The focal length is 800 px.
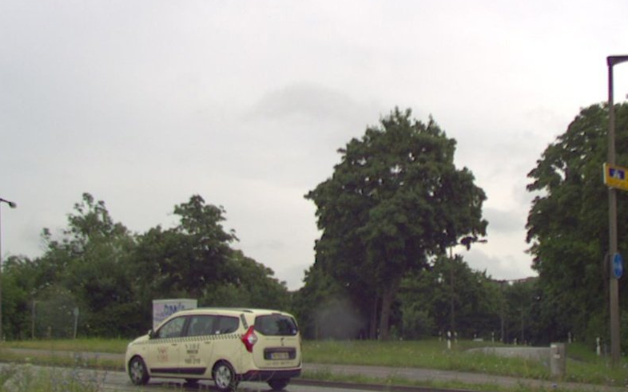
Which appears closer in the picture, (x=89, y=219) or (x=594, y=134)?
(x=594, y=134)

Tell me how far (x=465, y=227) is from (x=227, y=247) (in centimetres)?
1732

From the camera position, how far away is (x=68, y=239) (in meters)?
71.4

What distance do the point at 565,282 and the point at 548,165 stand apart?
2127 cm

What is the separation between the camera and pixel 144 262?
51.4 meters

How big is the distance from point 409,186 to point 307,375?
31536 millimetres

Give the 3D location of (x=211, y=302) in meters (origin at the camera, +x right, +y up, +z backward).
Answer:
(-7.60, -7.60, -58.43)

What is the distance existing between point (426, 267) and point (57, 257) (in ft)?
104

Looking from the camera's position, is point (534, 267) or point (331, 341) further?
point (534, 267)

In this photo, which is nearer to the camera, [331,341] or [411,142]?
[331,341]

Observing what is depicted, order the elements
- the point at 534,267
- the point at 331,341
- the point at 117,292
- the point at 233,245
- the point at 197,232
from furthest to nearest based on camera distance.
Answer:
1. the point at 534,267
2. the point at 117,292
3. the point at 233,245
4. the point at 197,232
5. the point at 331,341

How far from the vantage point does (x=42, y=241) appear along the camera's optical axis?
71034 millimetres

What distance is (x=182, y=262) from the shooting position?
5028cm

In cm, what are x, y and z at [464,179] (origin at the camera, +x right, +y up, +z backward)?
(838, 85, -4478)

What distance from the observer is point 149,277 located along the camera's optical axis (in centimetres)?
5396

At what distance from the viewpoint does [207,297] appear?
6293cm

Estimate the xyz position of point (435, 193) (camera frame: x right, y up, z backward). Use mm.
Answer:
(7917, 121, -52483)

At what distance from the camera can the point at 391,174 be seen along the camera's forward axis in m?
46.8

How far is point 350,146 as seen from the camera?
50641mm

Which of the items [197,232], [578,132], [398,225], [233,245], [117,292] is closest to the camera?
[398,225]

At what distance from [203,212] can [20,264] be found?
22340mm

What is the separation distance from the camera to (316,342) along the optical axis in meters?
14.5

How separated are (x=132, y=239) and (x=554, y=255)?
103ft
